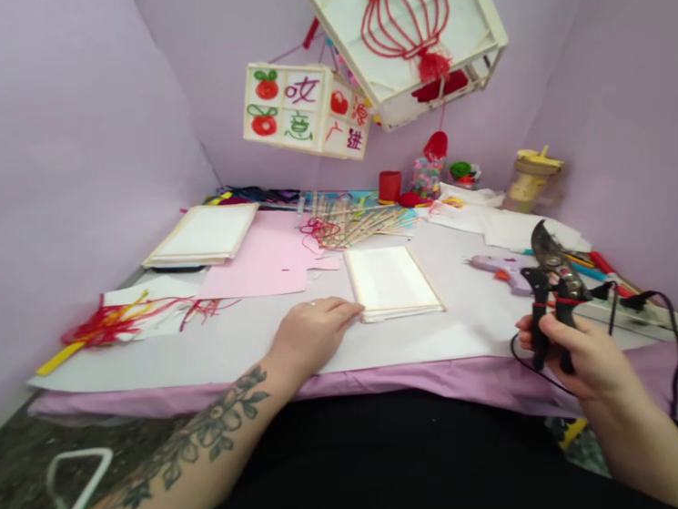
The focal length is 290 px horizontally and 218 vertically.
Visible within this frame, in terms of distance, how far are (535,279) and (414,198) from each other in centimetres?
44.9

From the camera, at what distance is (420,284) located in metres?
0.44

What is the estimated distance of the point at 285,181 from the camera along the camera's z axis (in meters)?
0.78

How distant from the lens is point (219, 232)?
552mm

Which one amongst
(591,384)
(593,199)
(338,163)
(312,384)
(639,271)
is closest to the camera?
(591,384)

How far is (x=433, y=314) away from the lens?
38.6cm

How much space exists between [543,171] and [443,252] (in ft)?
0.99

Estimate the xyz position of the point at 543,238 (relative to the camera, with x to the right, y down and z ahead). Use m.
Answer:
(0.230, -0.023, 0.287)

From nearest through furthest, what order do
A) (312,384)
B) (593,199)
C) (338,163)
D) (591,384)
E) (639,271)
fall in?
(591,384), (312,384), (639,271), (593,199), (338,163)

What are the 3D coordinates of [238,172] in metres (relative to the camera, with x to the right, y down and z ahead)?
(-0.247, -0.275, 0.775)

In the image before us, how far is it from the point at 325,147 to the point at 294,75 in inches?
5.42

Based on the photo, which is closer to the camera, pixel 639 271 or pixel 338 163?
pixel 639 271

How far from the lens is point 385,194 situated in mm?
691

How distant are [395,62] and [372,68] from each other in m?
0.03

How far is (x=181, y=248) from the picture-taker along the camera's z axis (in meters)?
0.52

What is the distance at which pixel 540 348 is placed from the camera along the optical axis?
277 millimetres

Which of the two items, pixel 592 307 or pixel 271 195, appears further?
pixel 271 195

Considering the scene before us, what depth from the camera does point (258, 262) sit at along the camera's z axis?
52.3 centimetres

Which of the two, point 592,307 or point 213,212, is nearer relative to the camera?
point 592,307

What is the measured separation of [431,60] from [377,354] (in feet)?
1.65

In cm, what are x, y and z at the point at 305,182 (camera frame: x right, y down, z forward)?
(-8.3, -25.0, 76.9)

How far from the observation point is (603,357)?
222mm

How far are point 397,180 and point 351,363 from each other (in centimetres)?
53.6
